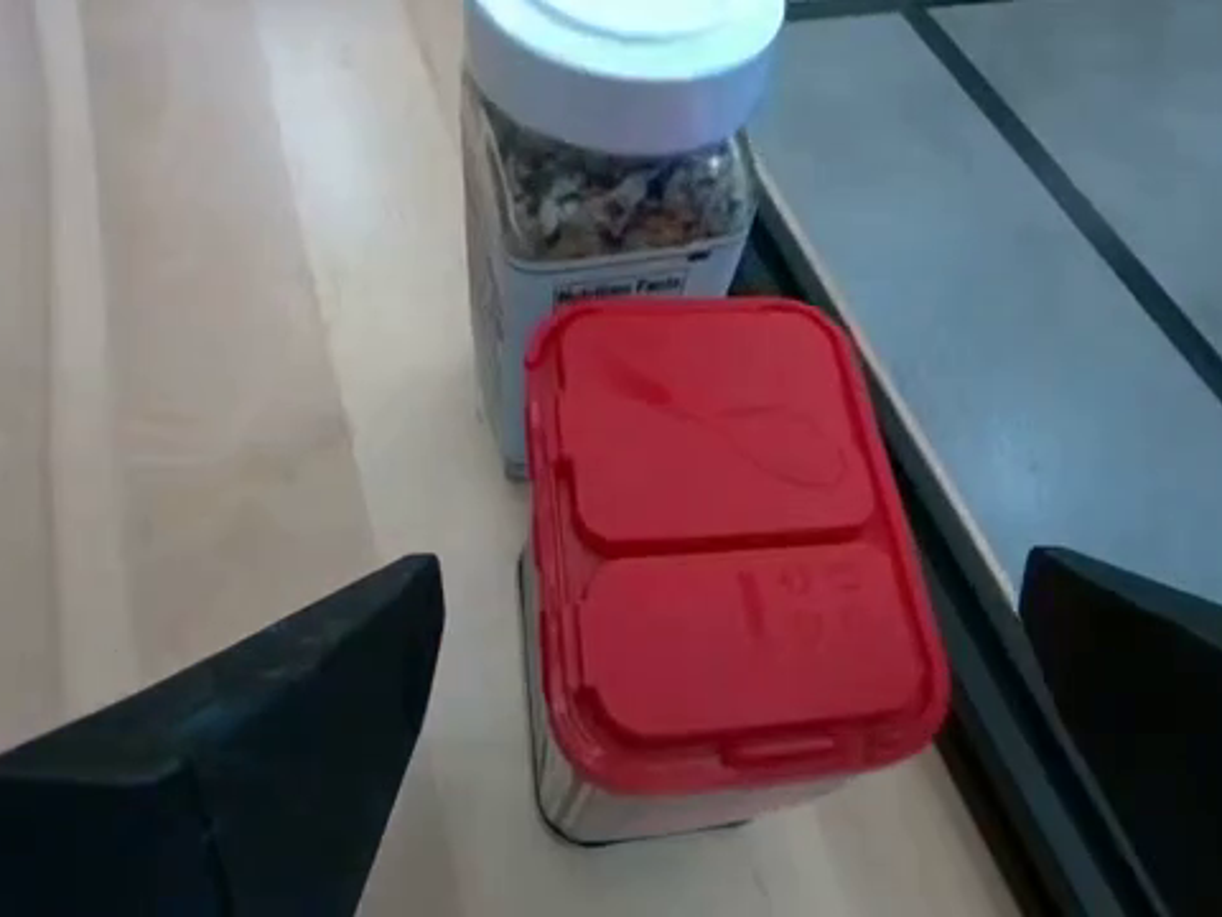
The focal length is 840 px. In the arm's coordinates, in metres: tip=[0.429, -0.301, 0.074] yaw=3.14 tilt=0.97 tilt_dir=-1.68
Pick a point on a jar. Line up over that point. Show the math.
Jar: pixel (614, 85)
Going straight down, the gripper lands at: (726, 600)
Gap right in the picture ≈ -0.021 m
Gap up in the picture ≈ 0.052 m
Picture right, in the arm's axes = (cos(yaw), sin(yaw)) = (cos(3.14), sin(3.14)) = (-1.000, 0.002)
Picture up, in the arm's axes = (-sin(yaw), cos(yaw)) = (-0.002, -1.000)
Move = gap right × picture right + gap up × picture up = -0.021 × (-1.000, 0.002) + 0.052 × (-0.002, -1.000) = (0.021, -0.052) m
Target = tip + move = (0.429, -0.301) + (0.021, -0.052) = (0.450, -0.353) m
Length of the move = √(0.021² + (-0.052)²) = 0.056 m
Lined up before the move (within 0.02 m)? 0.056 ≥ 0.02, so no
